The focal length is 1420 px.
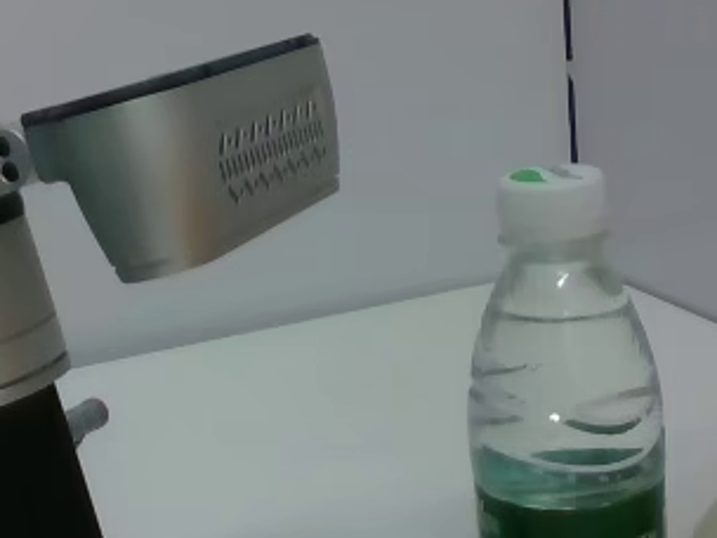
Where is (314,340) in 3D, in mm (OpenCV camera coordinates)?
(-27, 44, 871)

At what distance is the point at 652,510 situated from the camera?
440 millimetres

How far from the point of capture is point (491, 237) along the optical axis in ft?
3.13

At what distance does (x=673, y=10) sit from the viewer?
819 mm

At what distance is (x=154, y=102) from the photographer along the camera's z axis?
34.4 centimetres

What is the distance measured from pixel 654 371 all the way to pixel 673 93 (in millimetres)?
422

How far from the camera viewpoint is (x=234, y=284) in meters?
0.90

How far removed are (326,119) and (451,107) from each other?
53.0 cm

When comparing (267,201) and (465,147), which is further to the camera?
(465,147)

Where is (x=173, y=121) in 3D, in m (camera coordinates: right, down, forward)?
(-0.045, -0.036, 0.348)

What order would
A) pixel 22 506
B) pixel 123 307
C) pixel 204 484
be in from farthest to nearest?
pixel 123 307 → pixel 204 484 → pixel 22 506

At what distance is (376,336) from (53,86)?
0.800 feet

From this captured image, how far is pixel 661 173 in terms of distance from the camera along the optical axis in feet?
2.83

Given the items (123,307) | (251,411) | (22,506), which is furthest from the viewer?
(123,307)

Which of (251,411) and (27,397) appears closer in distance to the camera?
(27,397)

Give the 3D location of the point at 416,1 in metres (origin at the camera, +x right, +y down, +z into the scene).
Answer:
(0.036, -0.166, 0.894)

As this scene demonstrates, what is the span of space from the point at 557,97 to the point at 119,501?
16.85 inches

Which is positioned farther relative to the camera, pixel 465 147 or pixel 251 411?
pixel 465 147

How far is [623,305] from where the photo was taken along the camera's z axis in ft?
1.44

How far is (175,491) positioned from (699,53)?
0.38 metres

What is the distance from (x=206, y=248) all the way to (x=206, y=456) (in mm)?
369

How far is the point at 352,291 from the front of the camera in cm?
93.2

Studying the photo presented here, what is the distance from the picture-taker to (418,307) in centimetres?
91.6
